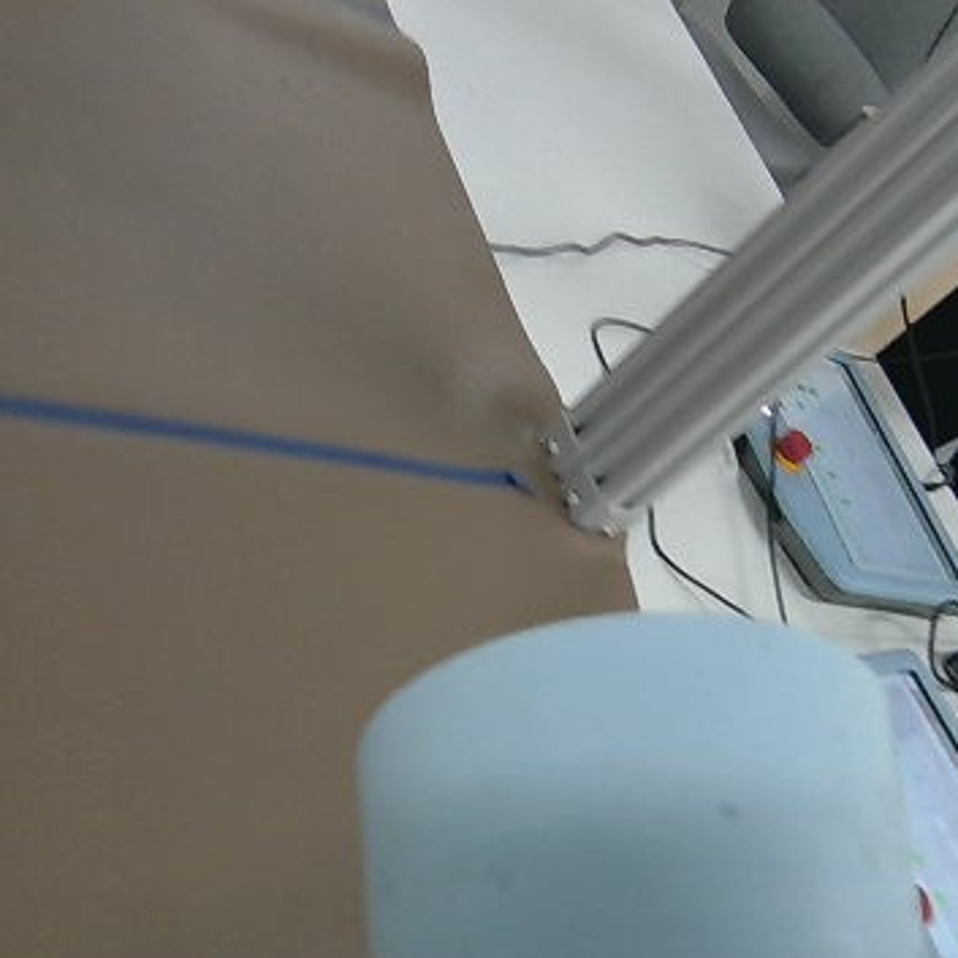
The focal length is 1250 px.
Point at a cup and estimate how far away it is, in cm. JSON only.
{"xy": [652, 915], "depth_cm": 13.3}
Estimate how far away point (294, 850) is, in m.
0.432
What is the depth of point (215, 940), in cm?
39.6
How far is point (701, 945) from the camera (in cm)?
13.3
